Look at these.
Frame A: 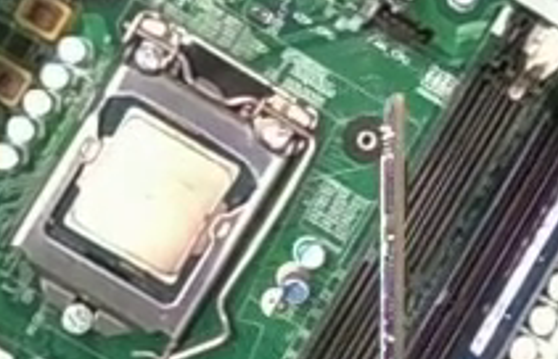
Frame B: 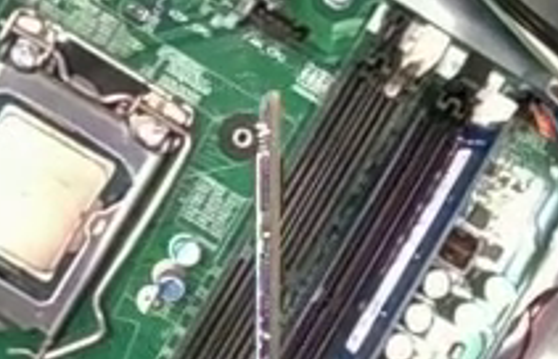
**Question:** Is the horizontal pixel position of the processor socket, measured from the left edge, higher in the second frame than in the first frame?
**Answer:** no

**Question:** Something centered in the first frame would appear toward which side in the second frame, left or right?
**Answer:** left

